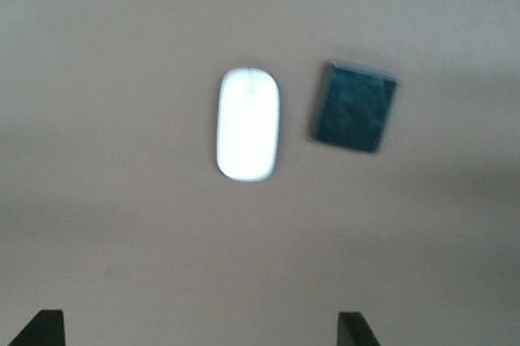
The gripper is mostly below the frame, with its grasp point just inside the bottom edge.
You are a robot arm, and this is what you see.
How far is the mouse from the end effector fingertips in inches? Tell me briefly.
Measured from the fingertips, the mouse is 12.6 inches away.
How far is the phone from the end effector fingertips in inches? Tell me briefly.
Measured from the fingertips, the phone is 14.3 inches away.
